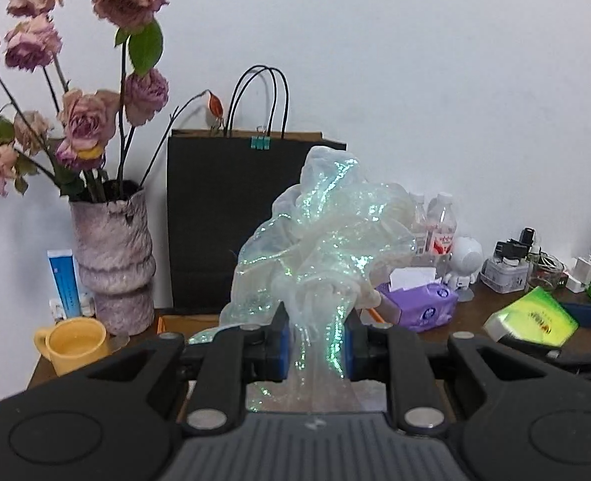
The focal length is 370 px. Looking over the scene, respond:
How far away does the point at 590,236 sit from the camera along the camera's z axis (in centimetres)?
88.9

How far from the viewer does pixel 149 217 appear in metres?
0.608

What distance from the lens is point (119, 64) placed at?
50.1 centimetres

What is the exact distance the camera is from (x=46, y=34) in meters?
0.260

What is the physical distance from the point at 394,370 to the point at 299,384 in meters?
0.053

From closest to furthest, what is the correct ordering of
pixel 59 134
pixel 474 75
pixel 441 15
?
1. pixel 59 134
2. pixel 441 15
3. pixel 474 75

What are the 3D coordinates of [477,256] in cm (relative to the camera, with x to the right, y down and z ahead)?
(38.0, 3.7, 71.5)

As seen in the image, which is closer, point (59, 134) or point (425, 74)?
point (59, 134)

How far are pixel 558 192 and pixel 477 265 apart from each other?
0.357m

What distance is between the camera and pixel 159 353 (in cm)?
8.7

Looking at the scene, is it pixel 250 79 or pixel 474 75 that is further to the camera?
pixel 474 75

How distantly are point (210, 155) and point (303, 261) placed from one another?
38.1 cm

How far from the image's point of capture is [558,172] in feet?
2.534

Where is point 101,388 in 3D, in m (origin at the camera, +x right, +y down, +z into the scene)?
(-0.041, 0.032, 0.067)

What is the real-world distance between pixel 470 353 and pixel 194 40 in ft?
1.940

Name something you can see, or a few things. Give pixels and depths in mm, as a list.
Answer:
- green tissue pack (532, 323): 212 mm
- crumpled iridescent plastic wrap (320, 243): 152 mm
- yellow mug (74, 344): 472 mm

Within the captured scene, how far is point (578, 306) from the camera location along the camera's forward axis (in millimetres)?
213

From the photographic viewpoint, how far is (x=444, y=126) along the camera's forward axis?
66.4 centimetres
